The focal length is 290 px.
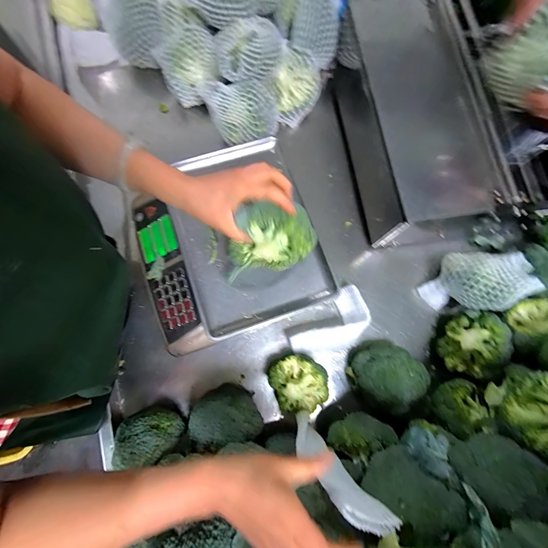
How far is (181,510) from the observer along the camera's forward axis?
0.300m

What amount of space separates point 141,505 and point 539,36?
759 mm

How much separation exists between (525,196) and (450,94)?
0.227 meters

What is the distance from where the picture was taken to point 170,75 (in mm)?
612

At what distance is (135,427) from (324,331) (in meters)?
0.364

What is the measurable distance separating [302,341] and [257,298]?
5.18 inches

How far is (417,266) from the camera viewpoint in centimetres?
65.3

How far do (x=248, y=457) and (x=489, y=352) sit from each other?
471 mm

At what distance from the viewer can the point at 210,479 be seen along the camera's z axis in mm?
302

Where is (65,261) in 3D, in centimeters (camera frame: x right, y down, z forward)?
(-17.6, -1.1, 24.7)

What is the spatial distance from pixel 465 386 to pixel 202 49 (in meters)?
0.832

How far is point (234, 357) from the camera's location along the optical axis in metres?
0.590

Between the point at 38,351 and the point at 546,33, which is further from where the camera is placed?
the point at 546,33

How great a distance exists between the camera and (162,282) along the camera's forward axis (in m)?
0.559

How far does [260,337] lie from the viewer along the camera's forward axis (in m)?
0.606

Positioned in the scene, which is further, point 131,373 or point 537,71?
point 131,373

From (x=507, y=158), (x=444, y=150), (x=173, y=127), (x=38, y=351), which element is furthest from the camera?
(x=173, y=127)

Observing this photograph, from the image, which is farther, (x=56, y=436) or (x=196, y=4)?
(x=196, y=4)

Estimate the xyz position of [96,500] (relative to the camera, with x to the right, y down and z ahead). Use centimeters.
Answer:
(-17.0, 21.8, 28.2)

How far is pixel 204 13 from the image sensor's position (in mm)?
565

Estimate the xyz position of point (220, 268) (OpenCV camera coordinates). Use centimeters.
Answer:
(-9.5, -1.0, 52.3)

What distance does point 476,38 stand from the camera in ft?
1.793

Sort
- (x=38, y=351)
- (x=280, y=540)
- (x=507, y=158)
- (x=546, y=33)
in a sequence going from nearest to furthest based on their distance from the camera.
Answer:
(x=38, y=351)
(x=280, y=540)
(x=546, y=33)
(x=507, y=158)
